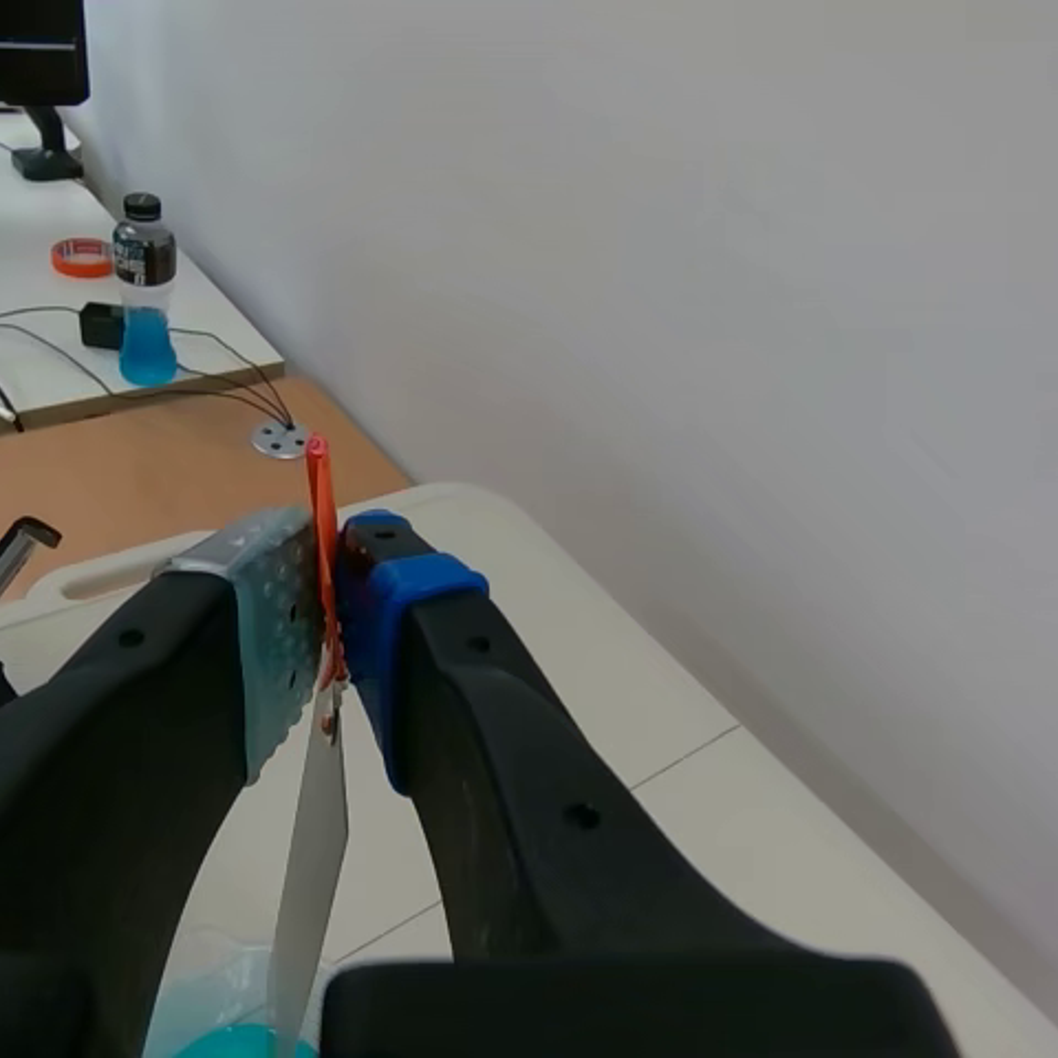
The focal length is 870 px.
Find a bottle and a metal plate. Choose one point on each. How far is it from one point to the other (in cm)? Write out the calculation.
Bottle: pixel (144, 243), depth ≈ 92.7 cm
Metal plate: pixel (281, 441), depth ≈ 101.2 cm
Difference across the image ≈ 24.7 cm
Depth difference = 101.2 − 92.7 = 8.5 cm
Distance = √(difference across the image² + depth difference²) = √(24.7² + 8.5²) = 26.1 cm
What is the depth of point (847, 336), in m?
0.56
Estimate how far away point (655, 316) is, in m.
0.68
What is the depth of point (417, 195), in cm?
86.8
